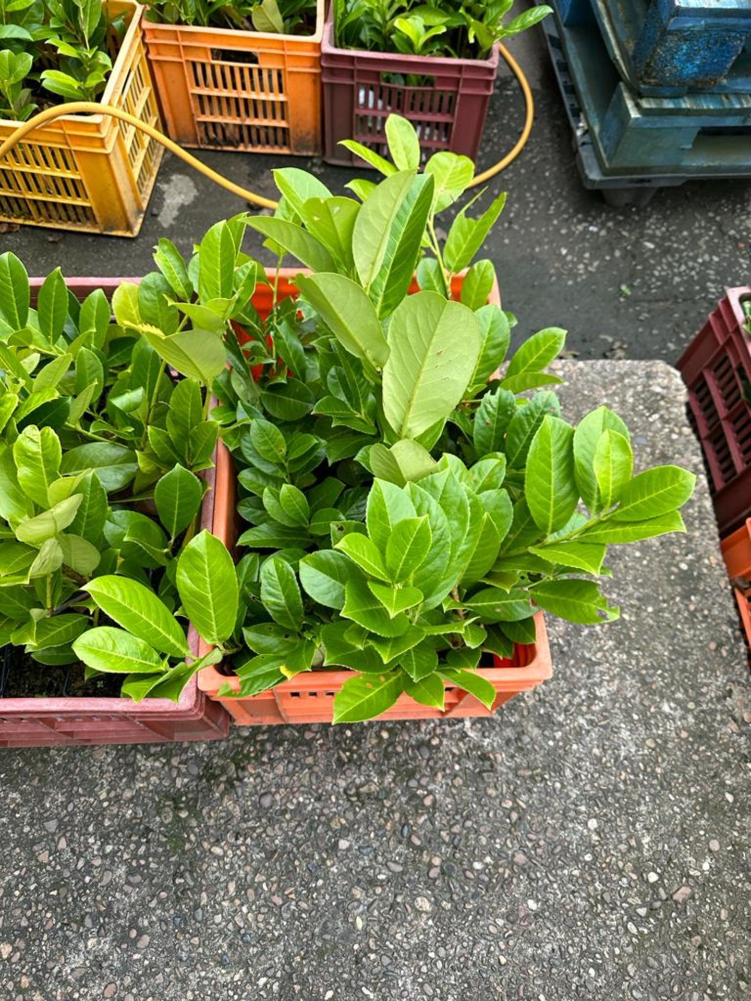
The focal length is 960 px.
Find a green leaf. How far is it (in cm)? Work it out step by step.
Location: (427, 362)
Edge pixels: (409, 437), (443, 298)
Span in pixels = √((443 - 409)² + (437 - 298)²) = 143 px
True span ≈ 12.3 cm
Depth = focal length × true span / span in pixels = 960 × 12.3 / 143 = 82.6 cm
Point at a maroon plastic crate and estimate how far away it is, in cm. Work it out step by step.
Location: (385, 97)
Edge pixels: (325, 95), (487, 103)
Span in pixels = √((487 - 325)² + (103 - 95)²) = 162 px
True span ≈ 33.5 cm
Depth = focal length × true span / span in pixels = 960 × 33.5 / 162 = 198.5 cm
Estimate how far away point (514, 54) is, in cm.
252.9
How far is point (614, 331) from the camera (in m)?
2.06
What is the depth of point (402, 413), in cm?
87.0
